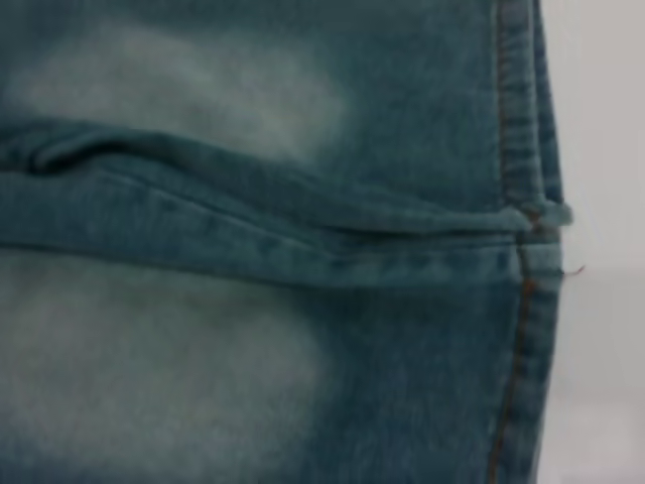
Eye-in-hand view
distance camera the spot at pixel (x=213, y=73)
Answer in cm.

~31.0 cm

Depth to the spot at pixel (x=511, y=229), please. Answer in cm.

~23.8 cm

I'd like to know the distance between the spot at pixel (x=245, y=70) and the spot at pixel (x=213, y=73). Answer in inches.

~0.6 in

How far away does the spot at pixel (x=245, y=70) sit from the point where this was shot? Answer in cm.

~31.0 cm

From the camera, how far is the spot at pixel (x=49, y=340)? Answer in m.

~0.256 m

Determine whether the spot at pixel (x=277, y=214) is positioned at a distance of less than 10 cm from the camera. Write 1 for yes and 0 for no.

0

